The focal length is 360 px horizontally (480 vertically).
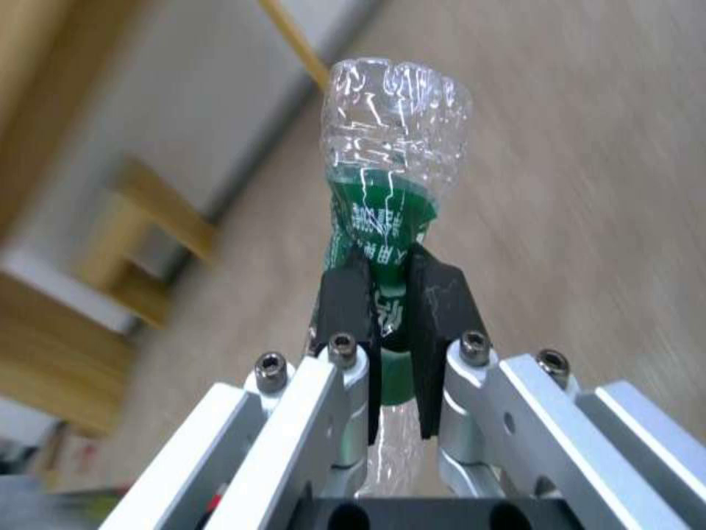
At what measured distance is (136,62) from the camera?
4.272 feet

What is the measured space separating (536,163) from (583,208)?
0.101 m

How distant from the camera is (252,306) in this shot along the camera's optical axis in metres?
0.966

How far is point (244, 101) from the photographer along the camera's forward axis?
56.88 inches

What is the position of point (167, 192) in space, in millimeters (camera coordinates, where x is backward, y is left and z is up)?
(-1489, 774, 229)

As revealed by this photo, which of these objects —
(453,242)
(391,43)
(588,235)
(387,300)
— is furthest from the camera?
(391,43)

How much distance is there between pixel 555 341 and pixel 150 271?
1751 millimetres

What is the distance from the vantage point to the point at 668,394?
35.7 cm

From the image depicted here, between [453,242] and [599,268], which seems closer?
[599,268]

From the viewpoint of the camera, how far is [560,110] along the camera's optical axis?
56.8 cm

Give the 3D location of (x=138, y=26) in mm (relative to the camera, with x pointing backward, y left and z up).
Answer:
(-1257, 756, 632)

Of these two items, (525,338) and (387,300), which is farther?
(525,338)

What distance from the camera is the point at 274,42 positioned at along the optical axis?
1.370m

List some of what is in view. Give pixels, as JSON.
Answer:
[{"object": "bottle", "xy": [396, 148]}]

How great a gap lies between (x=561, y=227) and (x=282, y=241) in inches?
27.40

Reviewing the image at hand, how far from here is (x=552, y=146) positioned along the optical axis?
552mm

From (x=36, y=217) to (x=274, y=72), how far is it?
1.077 m

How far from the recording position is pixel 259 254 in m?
1.056
